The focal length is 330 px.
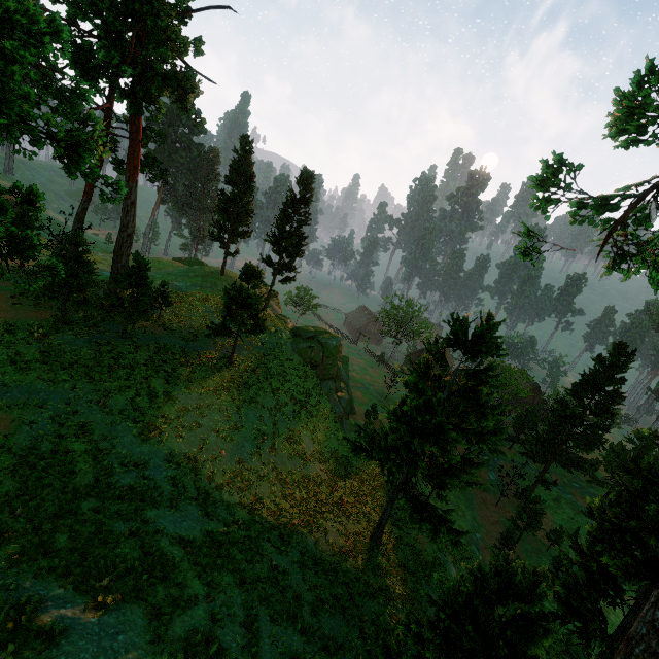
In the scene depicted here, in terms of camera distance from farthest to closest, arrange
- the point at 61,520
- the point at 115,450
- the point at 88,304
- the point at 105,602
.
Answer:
the point at 88,304
the point at 115,450
the point at 61,520
the point at 105,602

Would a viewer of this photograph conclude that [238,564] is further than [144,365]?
No

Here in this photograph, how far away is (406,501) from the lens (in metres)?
20.2

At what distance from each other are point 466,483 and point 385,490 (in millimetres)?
13440

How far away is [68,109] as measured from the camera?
11.2 metres

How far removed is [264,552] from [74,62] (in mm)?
26384

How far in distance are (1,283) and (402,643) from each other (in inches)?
1342

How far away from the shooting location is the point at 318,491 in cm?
2538

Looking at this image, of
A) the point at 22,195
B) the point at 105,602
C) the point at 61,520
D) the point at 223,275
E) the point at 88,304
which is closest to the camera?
the point at 105,602

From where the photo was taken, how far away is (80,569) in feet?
34.6

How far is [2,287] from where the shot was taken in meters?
23.4

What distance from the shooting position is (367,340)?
78125 millimetres

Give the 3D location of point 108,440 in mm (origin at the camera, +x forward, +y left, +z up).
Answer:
(17016, 11406, -5716)

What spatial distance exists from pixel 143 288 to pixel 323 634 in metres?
21.7

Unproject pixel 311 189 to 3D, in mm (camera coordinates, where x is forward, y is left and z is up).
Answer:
(36312, 1986, 15376)

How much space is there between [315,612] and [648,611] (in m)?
11.8

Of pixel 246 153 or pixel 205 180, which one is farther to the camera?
pixel 205 180

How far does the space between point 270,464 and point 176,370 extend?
31.1 ft

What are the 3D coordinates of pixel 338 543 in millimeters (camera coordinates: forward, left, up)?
(20156, -535, -13070)

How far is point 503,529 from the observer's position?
38.4 meters

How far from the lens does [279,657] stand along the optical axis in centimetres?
1111

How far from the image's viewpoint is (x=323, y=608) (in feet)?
47.8

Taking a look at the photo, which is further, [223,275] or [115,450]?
[223,275]
